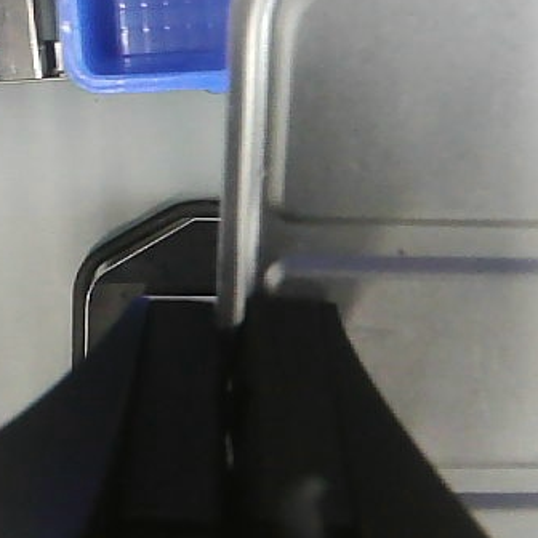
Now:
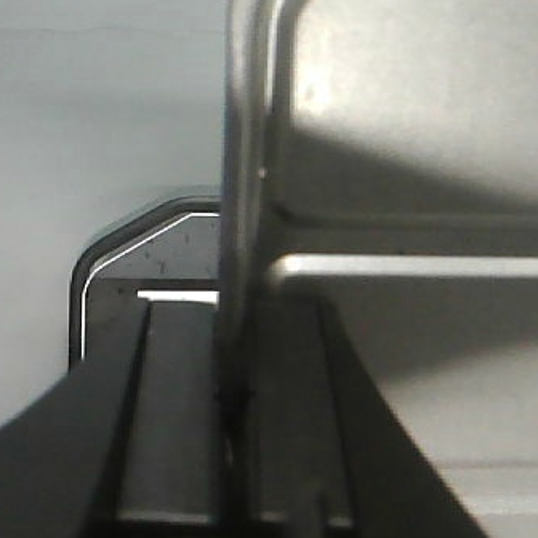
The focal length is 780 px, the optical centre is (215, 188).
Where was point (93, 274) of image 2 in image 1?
[97, 278]
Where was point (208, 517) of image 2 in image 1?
moved
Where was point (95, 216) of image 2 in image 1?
[95, 223]
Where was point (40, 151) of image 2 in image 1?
[42, 159]
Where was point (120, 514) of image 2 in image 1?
on the gripper
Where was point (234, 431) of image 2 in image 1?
on the gripper
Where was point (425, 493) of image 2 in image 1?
on the gripper
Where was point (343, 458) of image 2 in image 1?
on the gripper
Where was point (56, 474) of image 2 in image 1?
on the gripper
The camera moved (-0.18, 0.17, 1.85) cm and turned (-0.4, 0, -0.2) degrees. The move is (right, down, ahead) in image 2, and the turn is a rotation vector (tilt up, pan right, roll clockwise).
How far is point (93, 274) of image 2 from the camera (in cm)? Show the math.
Match in image 1: (97, 278)
Lens distortion: small
Without the rotation = (97, 278) rotated by (0.4, 0, 0.2) degrees = (97, 272)
Disparity in x = 97 - 93 = 4 px, too small to triangulate
Depth ≈ 80.1 cm
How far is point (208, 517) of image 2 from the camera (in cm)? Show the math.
Match in image 1: it moved, so can't triangulate
Depth ≈ 8.3 cm
